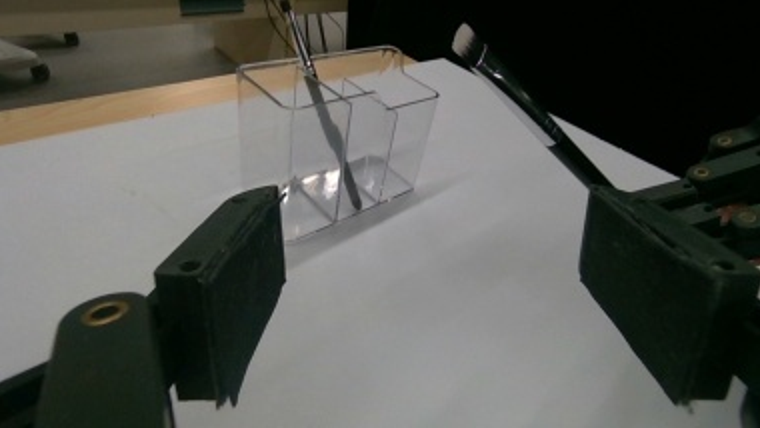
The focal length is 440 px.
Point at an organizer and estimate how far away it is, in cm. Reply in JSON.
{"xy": [333, 129], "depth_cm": 25.4}
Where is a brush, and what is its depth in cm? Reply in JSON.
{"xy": [471, 51], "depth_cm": 11.9}
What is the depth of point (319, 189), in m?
0.277
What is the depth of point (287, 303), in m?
0.251
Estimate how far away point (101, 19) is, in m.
1.212
